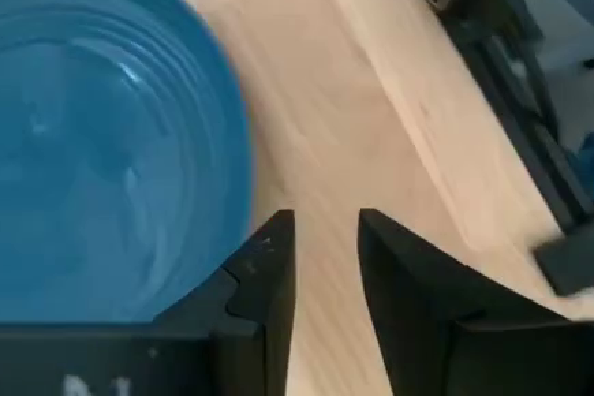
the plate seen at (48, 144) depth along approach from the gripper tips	13 cm
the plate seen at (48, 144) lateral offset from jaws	left 14 cm
